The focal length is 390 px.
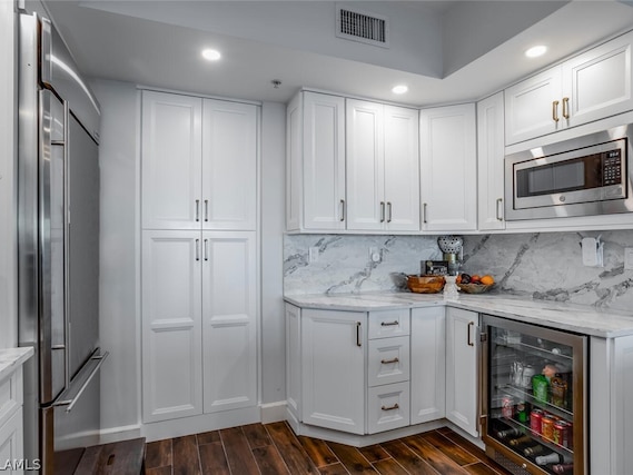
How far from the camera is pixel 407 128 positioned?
9.77 feet

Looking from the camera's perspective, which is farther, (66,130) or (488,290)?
(488,290)

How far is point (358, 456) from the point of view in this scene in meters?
2.34

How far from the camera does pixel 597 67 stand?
2.01 meters

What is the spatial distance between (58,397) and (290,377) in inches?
62.1

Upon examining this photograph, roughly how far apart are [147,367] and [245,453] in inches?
33.3

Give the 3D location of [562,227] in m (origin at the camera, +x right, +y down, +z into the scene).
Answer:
(1.41, -0.06, 2.21)

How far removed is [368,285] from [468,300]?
836mm

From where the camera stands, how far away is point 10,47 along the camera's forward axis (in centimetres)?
133

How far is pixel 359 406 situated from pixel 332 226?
3.90 feet

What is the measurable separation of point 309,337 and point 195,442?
3.34 ft

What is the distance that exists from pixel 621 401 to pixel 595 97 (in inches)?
59.0

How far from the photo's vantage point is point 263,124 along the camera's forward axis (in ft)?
9.45

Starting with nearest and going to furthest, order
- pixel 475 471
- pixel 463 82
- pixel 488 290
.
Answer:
pixel 475 471 → pixel 463 82 → pixel 488 290

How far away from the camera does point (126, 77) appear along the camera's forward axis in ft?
8.07

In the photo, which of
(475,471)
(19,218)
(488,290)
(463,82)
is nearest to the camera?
(19,218)

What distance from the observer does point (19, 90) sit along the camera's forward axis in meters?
1.35

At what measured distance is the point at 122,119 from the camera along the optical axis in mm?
2527

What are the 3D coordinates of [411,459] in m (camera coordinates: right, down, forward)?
(0.57, 1.33, 2.30)

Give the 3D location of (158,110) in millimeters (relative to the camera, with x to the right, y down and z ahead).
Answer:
(-1072, -860, 2620)

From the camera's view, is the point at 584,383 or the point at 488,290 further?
the point at 488,290

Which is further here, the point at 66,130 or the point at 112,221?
the point at 112,221

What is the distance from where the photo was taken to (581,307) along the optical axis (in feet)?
7.60
